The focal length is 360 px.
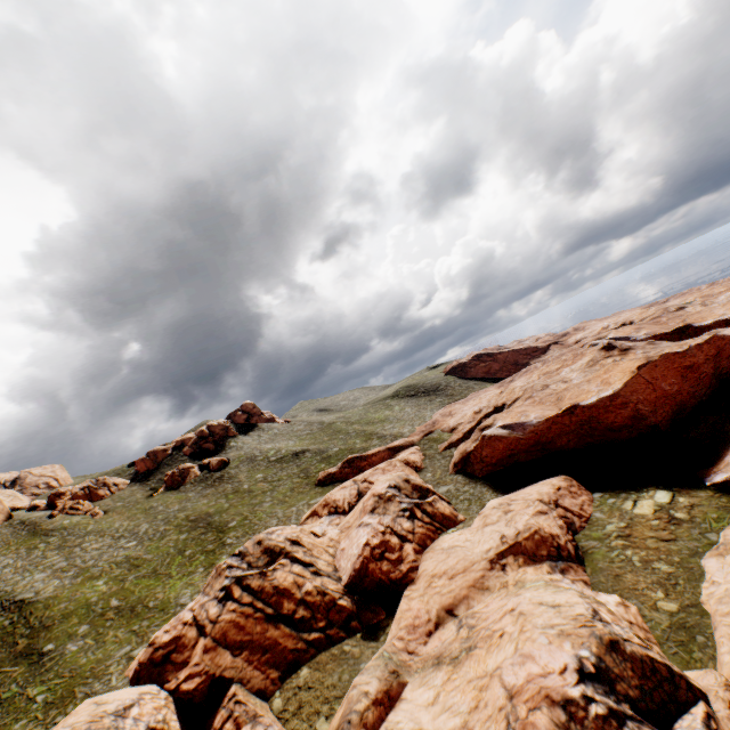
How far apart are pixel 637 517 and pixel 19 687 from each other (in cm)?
5610

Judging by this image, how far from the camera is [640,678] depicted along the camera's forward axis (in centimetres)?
1691

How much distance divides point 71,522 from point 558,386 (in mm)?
79611

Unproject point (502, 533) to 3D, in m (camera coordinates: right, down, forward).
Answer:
(11.99, 14.67, 31.83)

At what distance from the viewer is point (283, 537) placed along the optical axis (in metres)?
36.6

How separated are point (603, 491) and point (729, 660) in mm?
19792

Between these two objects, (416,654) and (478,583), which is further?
(478,583)

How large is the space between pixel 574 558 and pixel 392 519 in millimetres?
15807

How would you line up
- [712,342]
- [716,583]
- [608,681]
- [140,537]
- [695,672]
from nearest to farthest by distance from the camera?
1. [608,681]
2. [695,672]
3. [716,583]
4. [712,342]
5. [140,537]

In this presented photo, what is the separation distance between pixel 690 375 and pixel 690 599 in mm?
30828

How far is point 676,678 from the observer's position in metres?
17.2

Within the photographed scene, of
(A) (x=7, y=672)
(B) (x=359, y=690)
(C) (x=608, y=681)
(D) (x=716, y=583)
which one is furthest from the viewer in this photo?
(A) (x=7, y=672)

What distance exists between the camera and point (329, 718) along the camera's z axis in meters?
23.5

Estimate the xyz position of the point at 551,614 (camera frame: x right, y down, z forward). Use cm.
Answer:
(1029, 1375, 2014)

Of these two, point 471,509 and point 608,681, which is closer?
point 608,681

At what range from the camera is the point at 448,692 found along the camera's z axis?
21.0m

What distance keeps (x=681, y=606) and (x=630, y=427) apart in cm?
2422

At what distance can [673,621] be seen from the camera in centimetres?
2361

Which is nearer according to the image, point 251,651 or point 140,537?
point 251,651

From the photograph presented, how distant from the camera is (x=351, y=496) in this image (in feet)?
159

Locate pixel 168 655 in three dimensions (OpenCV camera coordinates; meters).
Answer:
(-15.07, 22.23, 27.95)

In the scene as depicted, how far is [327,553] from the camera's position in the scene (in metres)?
37.4

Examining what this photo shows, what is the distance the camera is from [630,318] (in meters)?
78.1
